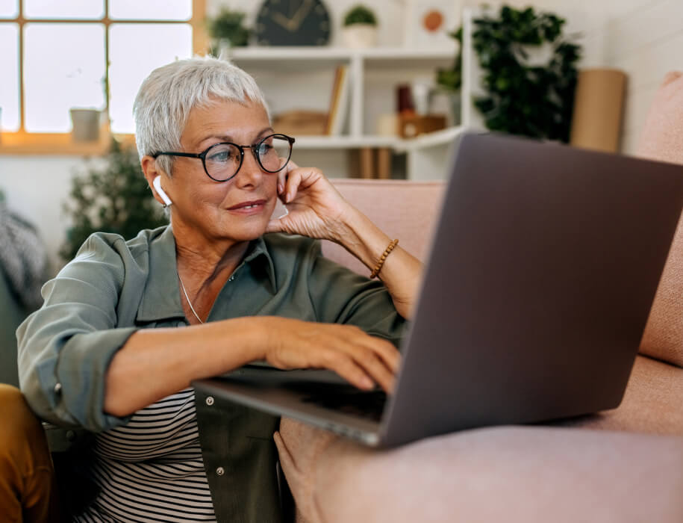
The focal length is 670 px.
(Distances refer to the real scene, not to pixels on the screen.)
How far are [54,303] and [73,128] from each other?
9.60 ft

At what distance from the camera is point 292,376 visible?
0.88 meters

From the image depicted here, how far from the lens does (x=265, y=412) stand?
3.35 feet

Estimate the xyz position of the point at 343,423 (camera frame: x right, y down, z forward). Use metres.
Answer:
(0.00, 0.14, 0.58)

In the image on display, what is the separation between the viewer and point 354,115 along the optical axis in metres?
3.25

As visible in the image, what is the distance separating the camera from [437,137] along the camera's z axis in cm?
271

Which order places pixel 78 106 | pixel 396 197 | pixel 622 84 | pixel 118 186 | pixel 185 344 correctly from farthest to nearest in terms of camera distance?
pixel 78 106, pixel 118 186, pixel 622 84, pixel 396 197, pixel 185 344

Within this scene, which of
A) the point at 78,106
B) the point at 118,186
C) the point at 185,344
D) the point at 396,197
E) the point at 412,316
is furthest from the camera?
the point at 78,106

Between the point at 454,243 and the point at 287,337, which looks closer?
the point at 454,243

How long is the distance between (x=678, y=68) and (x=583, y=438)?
146cm

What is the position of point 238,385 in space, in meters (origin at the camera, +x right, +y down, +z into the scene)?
(-0.11, 0.14, 0.73)

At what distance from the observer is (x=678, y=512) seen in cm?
58

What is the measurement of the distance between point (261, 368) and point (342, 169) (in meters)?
2.62

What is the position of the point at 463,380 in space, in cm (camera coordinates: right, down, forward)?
(11, 11, 60)

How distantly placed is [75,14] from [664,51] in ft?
10.1

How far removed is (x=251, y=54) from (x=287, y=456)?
260 centimetres

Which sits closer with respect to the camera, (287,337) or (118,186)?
(287,337)

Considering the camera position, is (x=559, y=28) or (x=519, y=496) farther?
(x=559, y=28)

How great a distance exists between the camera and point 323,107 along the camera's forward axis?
3529 millimetres

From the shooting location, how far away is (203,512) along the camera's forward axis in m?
1.06

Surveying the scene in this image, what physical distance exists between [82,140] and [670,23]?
2.85 meters

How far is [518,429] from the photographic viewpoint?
65 cm

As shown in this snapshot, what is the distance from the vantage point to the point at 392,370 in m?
0.71
